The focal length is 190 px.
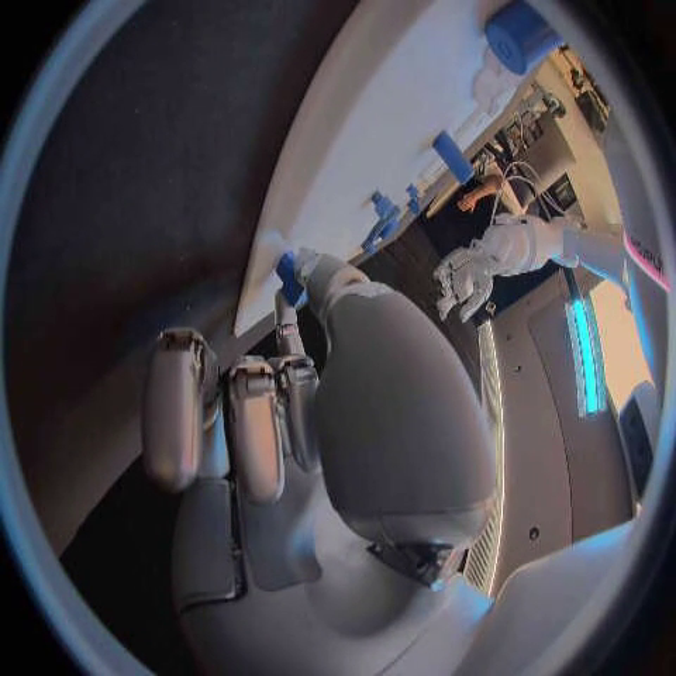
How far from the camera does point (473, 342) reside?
202.2 centimetres

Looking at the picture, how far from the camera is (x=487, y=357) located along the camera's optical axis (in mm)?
1915

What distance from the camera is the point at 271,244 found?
0.097m

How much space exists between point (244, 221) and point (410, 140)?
101mm

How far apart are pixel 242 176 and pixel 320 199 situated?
1.37 inches

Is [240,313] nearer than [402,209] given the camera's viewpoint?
Yes

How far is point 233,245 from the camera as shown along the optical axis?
8.4cm

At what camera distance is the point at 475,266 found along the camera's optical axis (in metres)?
0.307

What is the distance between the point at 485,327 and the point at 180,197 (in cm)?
318.6

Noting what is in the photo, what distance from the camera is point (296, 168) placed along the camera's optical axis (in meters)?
0.062

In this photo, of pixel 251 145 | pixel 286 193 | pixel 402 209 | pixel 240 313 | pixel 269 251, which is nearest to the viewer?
pixel 251 145

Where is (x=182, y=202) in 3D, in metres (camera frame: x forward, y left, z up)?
(0.045, 0.050, 0.037)

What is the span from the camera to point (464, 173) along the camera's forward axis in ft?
0.333

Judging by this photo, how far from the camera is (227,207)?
0.064 meters

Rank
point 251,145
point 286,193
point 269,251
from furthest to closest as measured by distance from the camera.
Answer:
1. point 269,251
2. point 286,193
3. point 251,145

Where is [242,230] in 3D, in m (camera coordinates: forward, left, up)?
(0.081, 0.044, 0.042)

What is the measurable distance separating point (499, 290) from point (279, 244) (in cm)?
311.1

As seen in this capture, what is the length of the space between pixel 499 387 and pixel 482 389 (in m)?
0.208

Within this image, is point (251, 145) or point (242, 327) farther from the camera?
point (242, 327)

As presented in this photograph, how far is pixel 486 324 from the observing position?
7.445 ft

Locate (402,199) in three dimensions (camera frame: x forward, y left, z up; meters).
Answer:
(0.247, -0.105, 0.168)

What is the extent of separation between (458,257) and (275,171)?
1.312ft

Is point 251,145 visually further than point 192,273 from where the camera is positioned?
No
